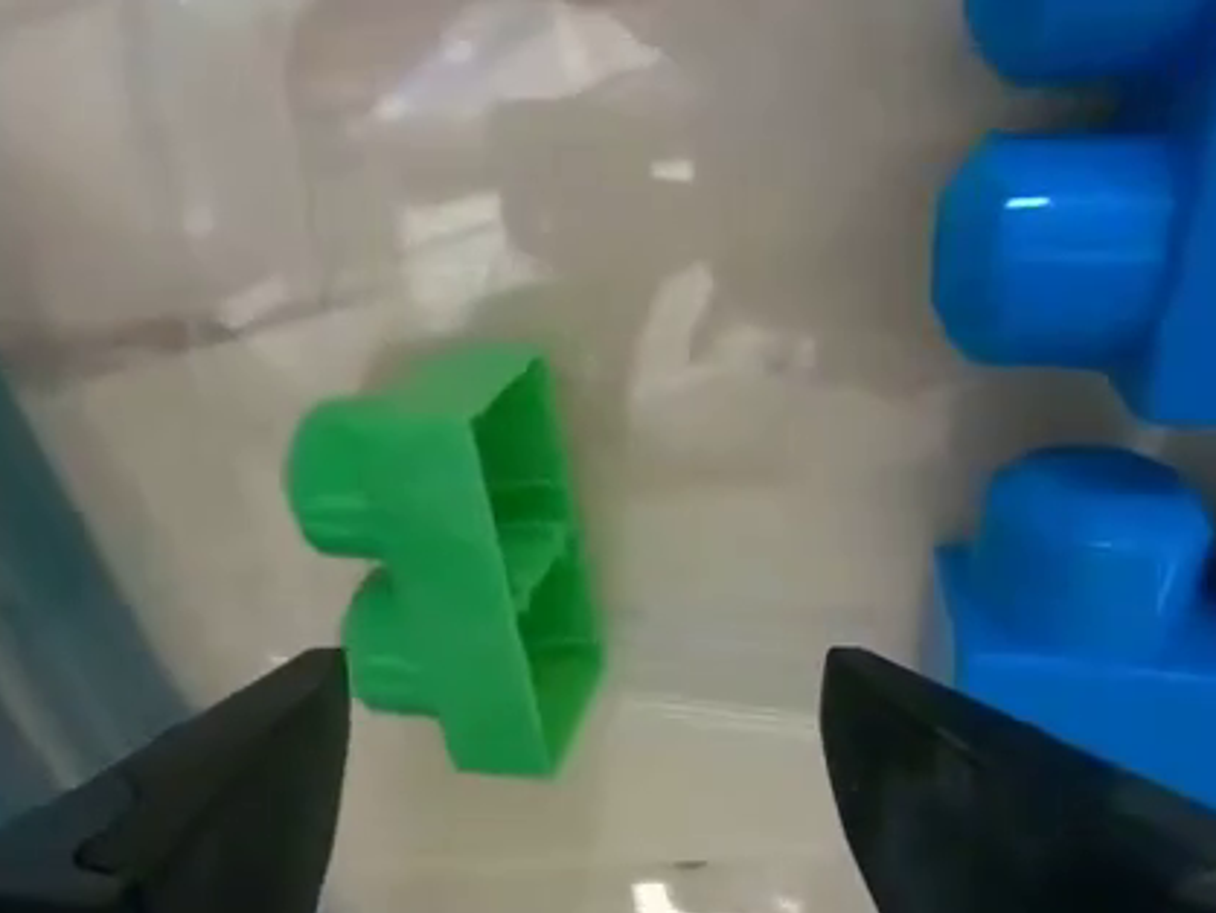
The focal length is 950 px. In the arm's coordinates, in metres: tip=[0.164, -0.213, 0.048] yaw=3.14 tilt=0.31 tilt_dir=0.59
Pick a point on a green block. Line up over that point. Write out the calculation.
Green block: at (458, 568)
Spot straight below the gripper: (661, 469)
Gap right in the picture ~ -0.023 m
Gap up in the picture ~ 0.003 m
Picture right, in the arm's axes = (cos(yaw), sin(yaw)) = (cos(3.14), sin(3.14)) = (-1.000, 0.002)
Picture up, in the arm's axes = (-sin(yaw), cos(yaw)) = (-0.002, -1.000)
Move = gap right * picture right + gap up * picture up = -0.023 * (-1.000, 0.002) + 0.003 * (-0.002, -1.000) = (0.023, -0.003) m
New position = tip + move = (0.164, -0.213) + (0.023, -0.003) = (0.187, -0.216) m
Distance to move = sqrt(0.023**2 + (-0.003)**2) = 0.023 m
Lined up already (within 0.02 m)? 0.023 >= 0.02, so no
